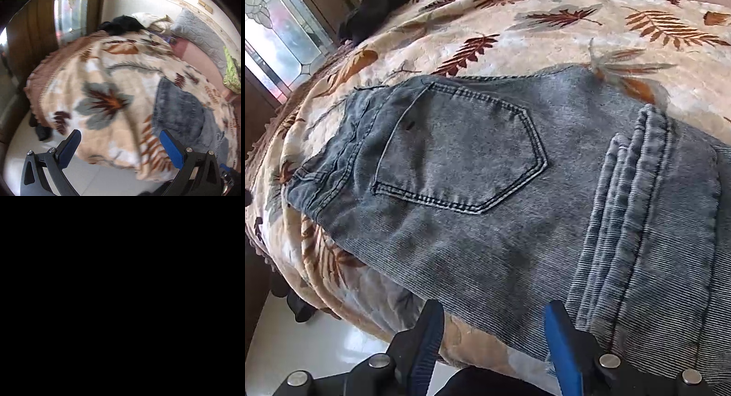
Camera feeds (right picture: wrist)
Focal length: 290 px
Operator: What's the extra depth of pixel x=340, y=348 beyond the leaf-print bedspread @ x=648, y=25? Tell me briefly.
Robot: Roughly 34.4 cm.
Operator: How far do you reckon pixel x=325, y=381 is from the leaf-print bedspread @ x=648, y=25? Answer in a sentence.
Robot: My estimate is 50.2 cm.
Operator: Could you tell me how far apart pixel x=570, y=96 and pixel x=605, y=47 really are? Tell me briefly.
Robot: 15.0 cm or so.
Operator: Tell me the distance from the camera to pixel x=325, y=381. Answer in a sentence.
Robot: The depth is 6.4 cm.
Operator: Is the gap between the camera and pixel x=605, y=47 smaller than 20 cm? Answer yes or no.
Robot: no
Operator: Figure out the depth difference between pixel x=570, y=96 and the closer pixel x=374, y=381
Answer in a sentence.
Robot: It's 16.9 cm farther away.
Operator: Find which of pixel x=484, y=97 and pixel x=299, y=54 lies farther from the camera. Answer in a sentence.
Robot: Pixel x=299, y=54 is deeper.
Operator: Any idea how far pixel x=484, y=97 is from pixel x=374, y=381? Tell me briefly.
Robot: Approximately 22.4 cm.
